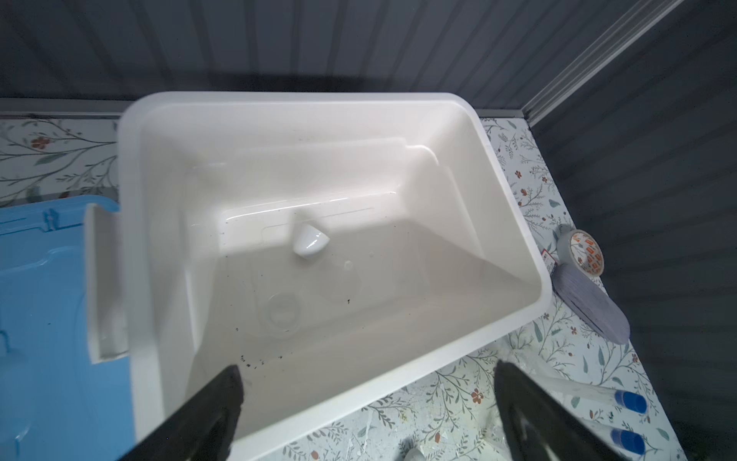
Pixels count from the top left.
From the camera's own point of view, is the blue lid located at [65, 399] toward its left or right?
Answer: Left.
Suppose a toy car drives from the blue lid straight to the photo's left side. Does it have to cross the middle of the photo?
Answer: No.
